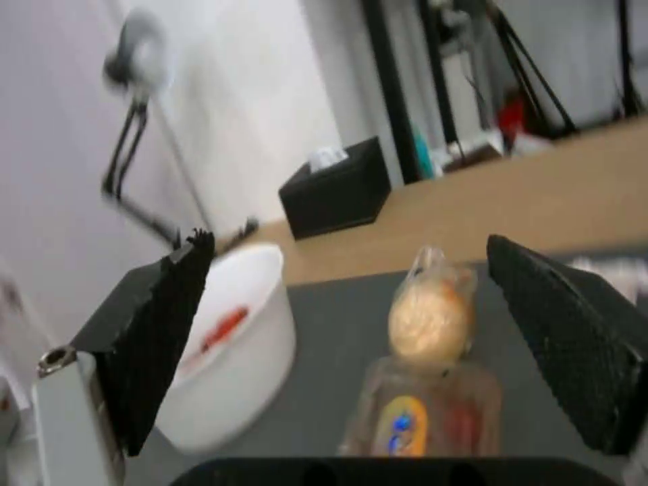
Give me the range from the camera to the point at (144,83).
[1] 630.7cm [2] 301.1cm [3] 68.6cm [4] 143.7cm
[3] 68.6cm
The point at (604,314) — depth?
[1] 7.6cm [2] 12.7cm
[1] 7.6cm
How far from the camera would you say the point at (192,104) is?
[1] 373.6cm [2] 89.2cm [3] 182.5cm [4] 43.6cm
[2] 89.2cm
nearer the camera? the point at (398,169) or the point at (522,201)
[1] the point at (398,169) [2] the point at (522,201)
[2] the point at (522,201)
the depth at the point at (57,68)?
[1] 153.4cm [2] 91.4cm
[2] 91.4cm
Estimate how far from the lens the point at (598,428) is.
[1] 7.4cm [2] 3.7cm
[1] 7.4cm
